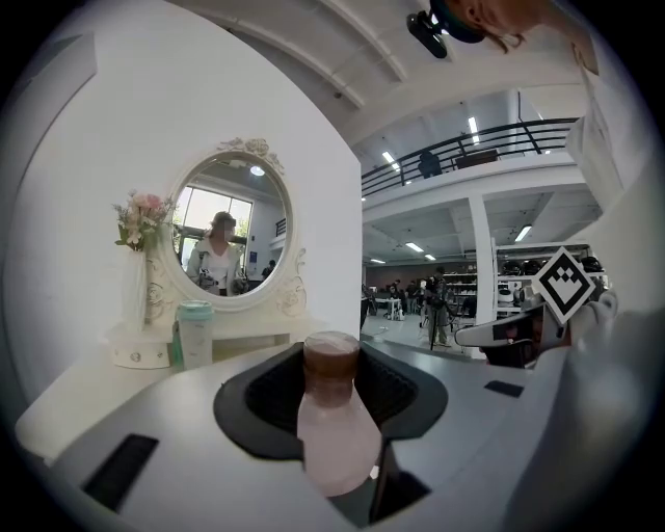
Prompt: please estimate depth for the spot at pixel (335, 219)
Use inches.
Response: Roughly 35.3 in.

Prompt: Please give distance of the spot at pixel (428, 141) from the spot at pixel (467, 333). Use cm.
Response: Roughly 553.3 cm.

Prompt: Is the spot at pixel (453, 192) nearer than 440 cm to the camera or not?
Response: Yes.

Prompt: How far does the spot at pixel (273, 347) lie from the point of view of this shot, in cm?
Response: Roughly 52.0 cm.

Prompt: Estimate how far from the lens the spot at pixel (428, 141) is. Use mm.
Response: Roughly 3368 mm.

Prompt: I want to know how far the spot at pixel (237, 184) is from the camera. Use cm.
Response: Roughly 54.3 cm.

